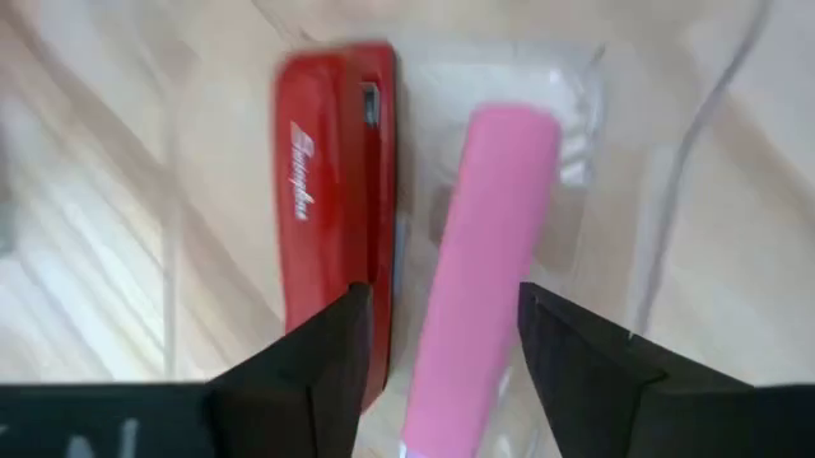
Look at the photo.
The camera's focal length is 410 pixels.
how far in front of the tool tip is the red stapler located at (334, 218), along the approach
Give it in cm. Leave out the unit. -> 6
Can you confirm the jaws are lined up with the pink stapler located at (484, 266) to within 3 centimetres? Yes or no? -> yes
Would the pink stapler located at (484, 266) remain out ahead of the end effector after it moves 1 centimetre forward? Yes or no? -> yes
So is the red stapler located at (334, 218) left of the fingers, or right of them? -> left
